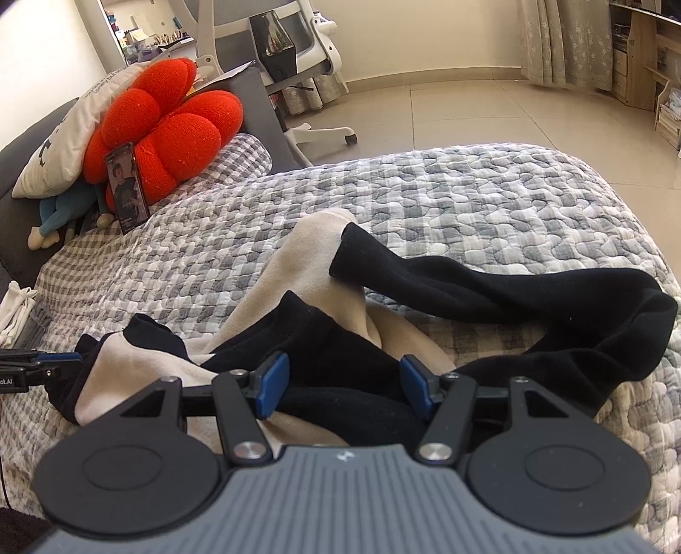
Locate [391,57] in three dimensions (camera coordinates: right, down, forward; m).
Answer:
(0.331, -1.515, 1.726)

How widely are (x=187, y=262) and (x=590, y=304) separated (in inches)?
15.35

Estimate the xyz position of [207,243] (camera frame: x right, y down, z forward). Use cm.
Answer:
(-16.4, -4.7, 35.8)

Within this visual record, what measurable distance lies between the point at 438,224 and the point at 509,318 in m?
0.116

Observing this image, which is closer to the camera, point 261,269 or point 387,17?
point 261,269

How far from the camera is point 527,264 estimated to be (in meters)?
0.211

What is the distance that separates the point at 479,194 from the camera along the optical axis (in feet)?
0.908

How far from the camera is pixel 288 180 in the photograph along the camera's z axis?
15.59 inches

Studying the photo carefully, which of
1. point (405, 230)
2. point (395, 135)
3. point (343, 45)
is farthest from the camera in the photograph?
point (343, 45)

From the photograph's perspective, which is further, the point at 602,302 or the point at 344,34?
the point at 344,34

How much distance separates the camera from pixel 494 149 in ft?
1.051

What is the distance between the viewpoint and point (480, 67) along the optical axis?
5.266 ft

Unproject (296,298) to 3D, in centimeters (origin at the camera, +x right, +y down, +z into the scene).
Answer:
(-2.3, 0.8, 15.6)

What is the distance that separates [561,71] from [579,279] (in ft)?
6.843

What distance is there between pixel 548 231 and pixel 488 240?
5.7 cm

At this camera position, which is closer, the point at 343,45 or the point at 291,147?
the point at 291,147

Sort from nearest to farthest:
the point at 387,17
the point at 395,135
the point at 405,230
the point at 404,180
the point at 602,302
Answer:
1. the point at 602,302
2. the point at 405,230
3. the point at 404,180
4. the point at 395,135
5. the point at 387,17

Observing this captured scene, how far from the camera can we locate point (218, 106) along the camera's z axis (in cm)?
53.5

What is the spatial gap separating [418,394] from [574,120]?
1744 millimetres

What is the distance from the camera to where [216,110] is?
53.0 cm

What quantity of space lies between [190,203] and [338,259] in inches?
14.06

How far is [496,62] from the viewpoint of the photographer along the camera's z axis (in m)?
1.559

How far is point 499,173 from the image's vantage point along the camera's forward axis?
29.2 cm
